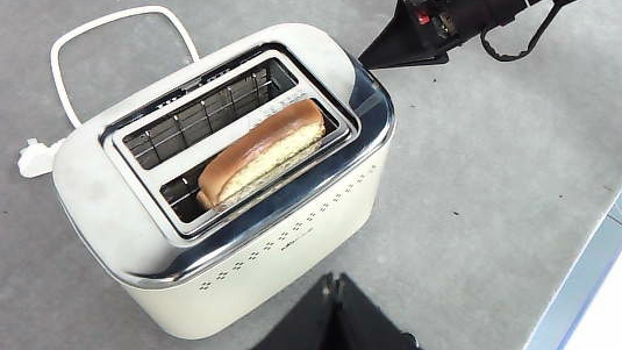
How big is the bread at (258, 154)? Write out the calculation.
Physical span ~ 11.2 cm
Endpoints: (198, 199), (320, 110)
Span in the image = sqrt((320 - 198)**2 + (199 - 110)**2) = 151 px
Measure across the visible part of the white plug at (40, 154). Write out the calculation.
Physical span ~ 3.5 cm
Endpoints: (40, 142), (40, 175)
Span in the image = 175 - 142 = 33 px
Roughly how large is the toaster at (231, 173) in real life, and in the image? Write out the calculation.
Physical span ~ 25.1 cm
Endpoints: (99, 262), (375, 78)
Span in the image = sqrt((375 - 99)**2 + (262 - 78)**2) = 332 px
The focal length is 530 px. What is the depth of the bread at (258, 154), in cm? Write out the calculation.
Depth = focal length * physical span / span in the image = 530 * 11.2 / 151 = 39.3 cm
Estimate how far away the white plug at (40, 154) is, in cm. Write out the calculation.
Depth = focal length * physical span / span in the image = 530 * 3.5 / 33 = 56.2 cm
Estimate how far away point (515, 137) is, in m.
0.635
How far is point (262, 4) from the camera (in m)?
0.711
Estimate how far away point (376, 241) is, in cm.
56.0
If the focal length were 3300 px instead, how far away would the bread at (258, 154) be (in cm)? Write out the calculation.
Depth = focal length * physical span / span in the image = 3300 * 11.2 / 151 = 244.8 cm
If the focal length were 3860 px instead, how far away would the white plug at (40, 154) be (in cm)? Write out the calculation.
Depth = focal length * physical span / span in the image = 3860 * 3.5 / 33 = 409.4 cm
